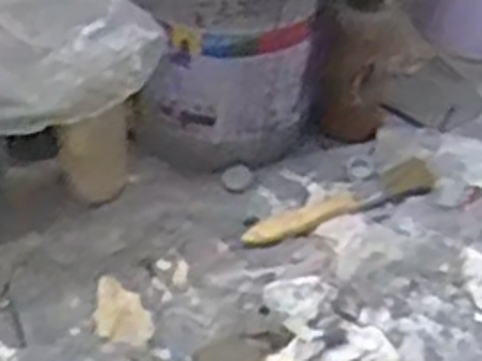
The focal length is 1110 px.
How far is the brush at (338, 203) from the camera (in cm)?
81.8
